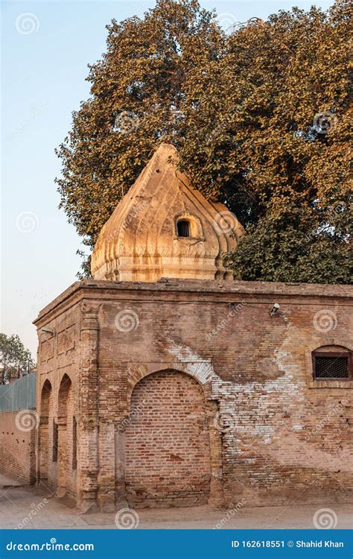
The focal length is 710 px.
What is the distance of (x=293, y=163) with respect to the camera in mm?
20844

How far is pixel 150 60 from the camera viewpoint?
26500 millimetres

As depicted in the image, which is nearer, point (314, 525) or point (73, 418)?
point (314, 525)

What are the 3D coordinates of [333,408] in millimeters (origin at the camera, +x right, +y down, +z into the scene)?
(3615, 2962, 16422)

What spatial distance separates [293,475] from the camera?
51.9 feet

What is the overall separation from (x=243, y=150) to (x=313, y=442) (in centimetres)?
915

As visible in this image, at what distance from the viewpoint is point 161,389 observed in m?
15.7

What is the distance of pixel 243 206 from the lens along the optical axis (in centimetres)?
2300

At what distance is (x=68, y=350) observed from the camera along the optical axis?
1698cm

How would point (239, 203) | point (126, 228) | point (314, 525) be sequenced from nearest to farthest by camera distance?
point (314, 525) < point (126, 228) < point (239, 203)

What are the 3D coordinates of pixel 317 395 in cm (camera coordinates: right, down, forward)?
(325, 267, 1639)

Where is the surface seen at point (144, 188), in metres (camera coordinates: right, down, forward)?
(-0.91, -2.62, 20.44)

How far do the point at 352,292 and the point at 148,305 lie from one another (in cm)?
499

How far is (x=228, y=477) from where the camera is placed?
50.5ft

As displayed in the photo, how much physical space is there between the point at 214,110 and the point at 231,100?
0.63 metres

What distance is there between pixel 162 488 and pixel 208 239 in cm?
717

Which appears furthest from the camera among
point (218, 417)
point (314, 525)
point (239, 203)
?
point (239, 203)

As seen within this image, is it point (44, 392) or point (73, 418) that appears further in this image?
point (44, 392)

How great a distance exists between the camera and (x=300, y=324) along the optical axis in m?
16.6

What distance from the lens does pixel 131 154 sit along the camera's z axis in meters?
24.3

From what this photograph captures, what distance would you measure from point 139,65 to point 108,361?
14605mm

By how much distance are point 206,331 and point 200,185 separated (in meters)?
6.77

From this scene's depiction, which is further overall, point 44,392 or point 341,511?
point 44,392
